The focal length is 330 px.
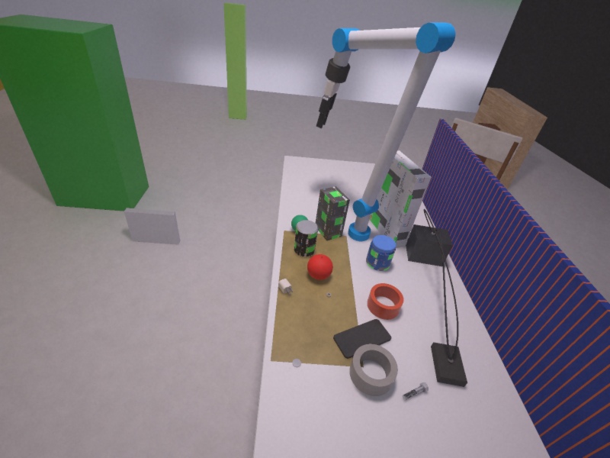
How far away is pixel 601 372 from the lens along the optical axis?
2.396 ft

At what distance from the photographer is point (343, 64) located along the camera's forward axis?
106.3 cm

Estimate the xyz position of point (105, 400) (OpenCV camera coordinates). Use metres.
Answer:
(-0.859, 0.737, 1.434)

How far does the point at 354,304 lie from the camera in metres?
1.010

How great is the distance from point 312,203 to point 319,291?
1.590 ft

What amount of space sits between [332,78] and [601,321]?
96.5 centimetres

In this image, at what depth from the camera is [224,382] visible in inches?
60.85

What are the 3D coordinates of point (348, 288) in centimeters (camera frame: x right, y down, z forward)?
(13.7, 19.0, 105.6)

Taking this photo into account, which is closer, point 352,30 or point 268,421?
point 268,421

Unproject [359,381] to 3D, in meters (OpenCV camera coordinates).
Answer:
(0.129, 0.360, 0.788)

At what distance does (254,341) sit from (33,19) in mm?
2199

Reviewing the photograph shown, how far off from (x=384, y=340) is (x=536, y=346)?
42.1cm

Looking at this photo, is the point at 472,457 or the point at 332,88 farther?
the point at 332,88

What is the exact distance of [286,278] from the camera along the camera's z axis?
3.376 ft

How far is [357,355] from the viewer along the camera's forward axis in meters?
0.823

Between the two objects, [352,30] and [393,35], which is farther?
[352,30]

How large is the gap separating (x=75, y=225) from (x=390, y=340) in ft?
7.499

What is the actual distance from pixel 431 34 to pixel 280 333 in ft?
2.734

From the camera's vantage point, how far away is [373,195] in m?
1.126

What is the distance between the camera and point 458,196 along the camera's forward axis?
139.6 cm

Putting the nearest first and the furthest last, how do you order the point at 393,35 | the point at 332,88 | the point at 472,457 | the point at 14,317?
the point at 472,457, the point at 393,35, the point at 332,88, the point at 14,317

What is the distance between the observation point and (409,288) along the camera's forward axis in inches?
42.73

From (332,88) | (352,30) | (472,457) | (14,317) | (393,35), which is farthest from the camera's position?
(14,317)
